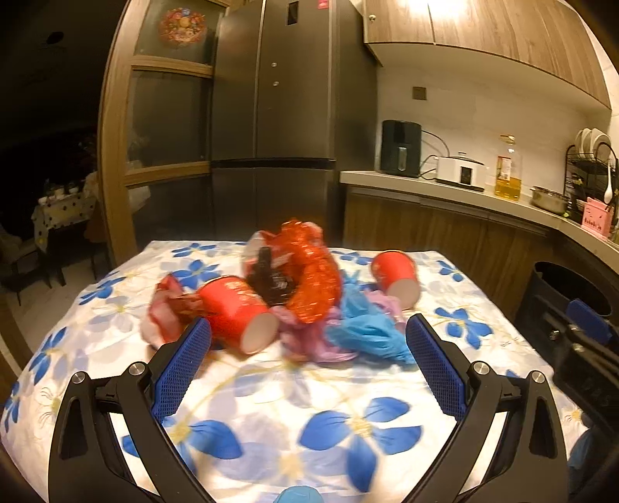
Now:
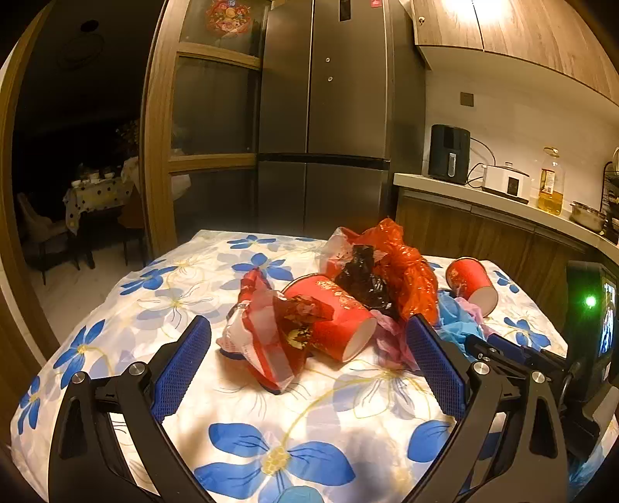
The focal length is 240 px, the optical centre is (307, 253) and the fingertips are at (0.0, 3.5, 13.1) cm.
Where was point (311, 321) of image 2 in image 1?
[205, 316]
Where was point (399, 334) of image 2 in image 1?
[305, 327]
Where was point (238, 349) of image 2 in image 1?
[148, 340]
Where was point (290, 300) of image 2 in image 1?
[178, 298]
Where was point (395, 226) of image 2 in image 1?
[299, 227]
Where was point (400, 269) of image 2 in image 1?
[302, 266]
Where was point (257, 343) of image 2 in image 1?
[167, 335]
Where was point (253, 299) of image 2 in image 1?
[154, 298]
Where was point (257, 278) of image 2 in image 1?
[170, 282]
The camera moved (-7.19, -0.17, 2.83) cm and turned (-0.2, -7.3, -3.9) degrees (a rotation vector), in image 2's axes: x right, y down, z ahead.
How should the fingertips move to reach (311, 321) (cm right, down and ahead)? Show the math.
In image 1: (205, 316)
Lens distortion: too large to triangulate
Estimated depth ≈ 17.0 cm
Right of the camera ≈ 0.2 cm
Down from the camera ≈ 5.0 cm
Offset = (right, down, depth) − fingertips = (0.2, 5.0, 17.0) − (0.0, 3.5, 13.1) = (0.2, 1.5, 3.9) cm
Would closing now pinch that exact spot? no
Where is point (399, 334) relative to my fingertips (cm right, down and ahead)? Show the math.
In image 1: (305, 327)
Lens distortion: too large to triangulate
Estimated depth ≈ 22.3 cm
Right of the camera ≈ 9.4 cm
Down from the camera ≈ 8.3 cm
Offset = (right, down, depth) − fingertips = (9.4, 8.3, 22.3) − (0.0, 3.5, 13.1) = (9.4, 4.8, 9.2) cm
Would closing now pinch that exact spot? no
